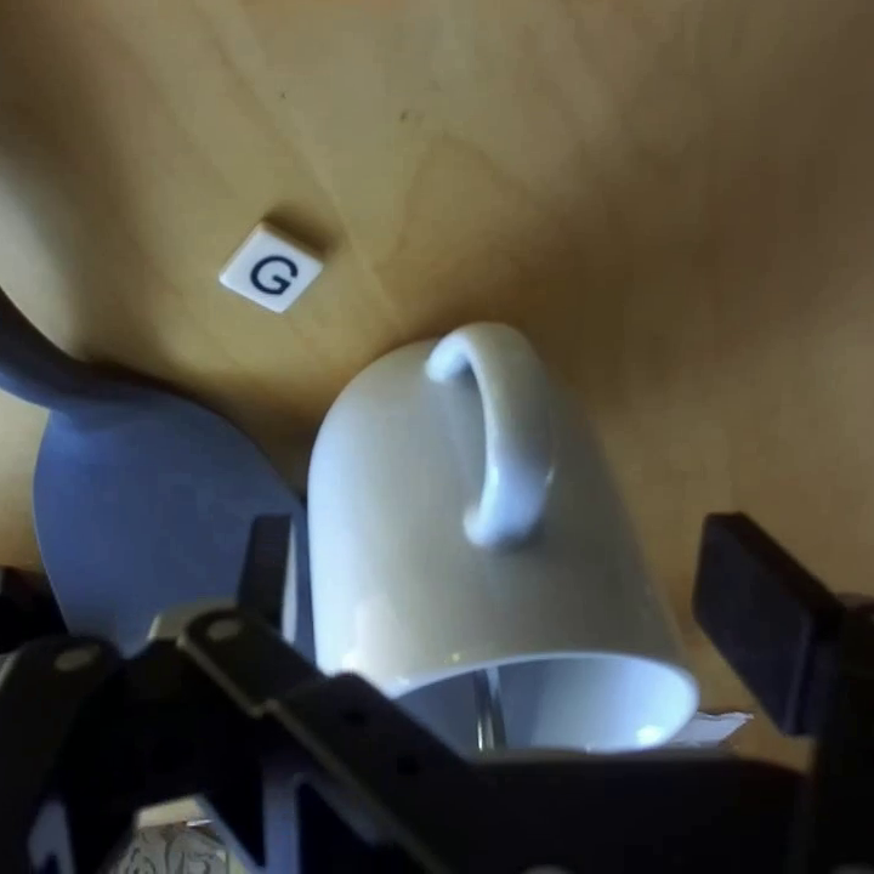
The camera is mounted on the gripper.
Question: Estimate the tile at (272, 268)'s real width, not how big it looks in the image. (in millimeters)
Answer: 18 mm

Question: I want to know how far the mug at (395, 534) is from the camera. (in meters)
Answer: 0.190 m

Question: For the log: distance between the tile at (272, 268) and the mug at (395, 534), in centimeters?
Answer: 6.7 cm

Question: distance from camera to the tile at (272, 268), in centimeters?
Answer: 20.4 cm

